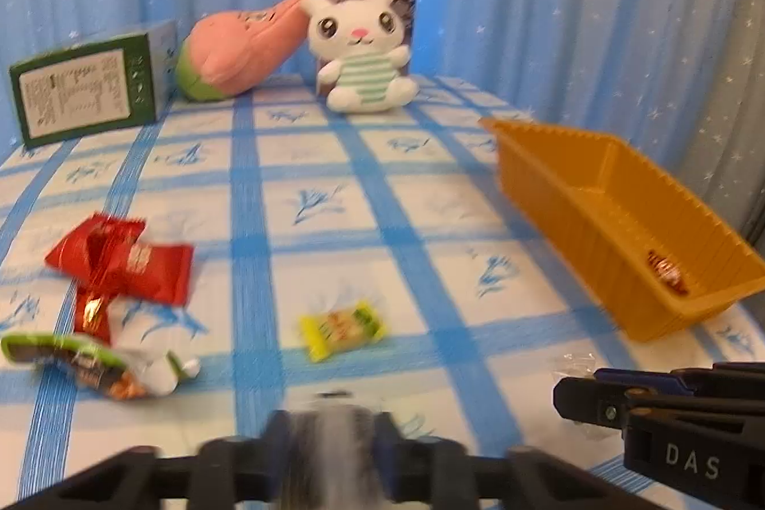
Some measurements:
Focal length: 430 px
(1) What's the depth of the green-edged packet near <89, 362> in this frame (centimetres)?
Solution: 19.1 centimetres
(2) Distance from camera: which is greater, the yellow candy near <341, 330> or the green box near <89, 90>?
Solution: The green box
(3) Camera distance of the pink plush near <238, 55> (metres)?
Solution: 0.471 metres
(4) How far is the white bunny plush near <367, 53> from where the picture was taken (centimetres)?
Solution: 45.2 centimetres
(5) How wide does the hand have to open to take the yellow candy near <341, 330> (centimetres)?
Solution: 2.4 centimetres
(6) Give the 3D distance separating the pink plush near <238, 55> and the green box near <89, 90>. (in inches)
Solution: 7.8 inches
